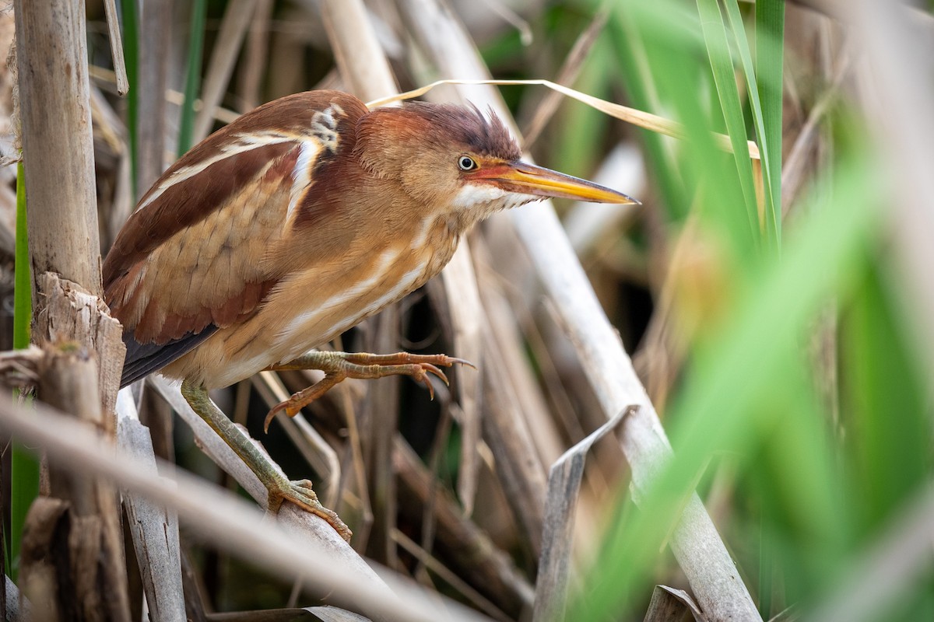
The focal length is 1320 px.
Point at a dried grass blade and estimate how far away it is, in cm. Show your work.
Position in the image: (584, 99)
Edges: (369, 102), (756, 146)
Apparent size = sqrt((756 - 369)^2 + (146 - 102)^2) = 389 px
True size: about 13.2 cm
Distance = focal length * true size / apparent size = 1320 * 13.2 / 389 = 44.8 cm
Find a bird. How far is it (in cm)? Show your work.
Position in the image: (307, 247)
Edges: (124, 363), (505, 127)
Apparent size = sqrt((505 - 124)^2 + (363 - 127)^2) = 448 px
True size: about 15.8 cm
Distance = focal length * true size / apparent size = 1320 * 15.8 / 448 = 46.6 cm
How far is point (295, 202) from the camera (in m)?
0.460
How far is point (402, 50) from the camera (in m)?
0.609
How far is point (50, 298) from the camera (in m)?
0.377
